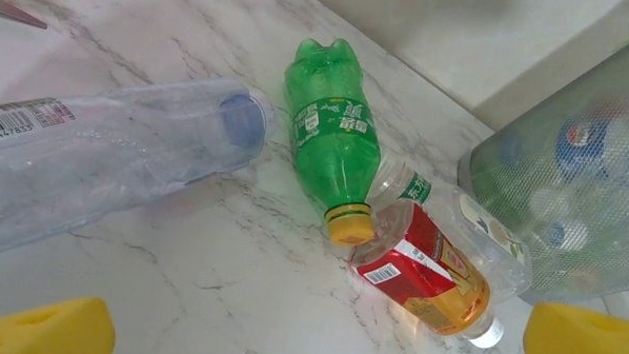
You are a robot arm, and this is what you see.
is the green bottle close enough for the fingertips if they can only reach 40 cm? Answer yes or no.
yes
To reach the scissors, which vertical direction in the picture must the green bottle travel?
up
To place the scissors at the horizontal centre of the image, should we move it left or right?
right
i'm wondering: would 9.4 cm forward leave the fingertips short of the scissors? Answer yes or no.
yes
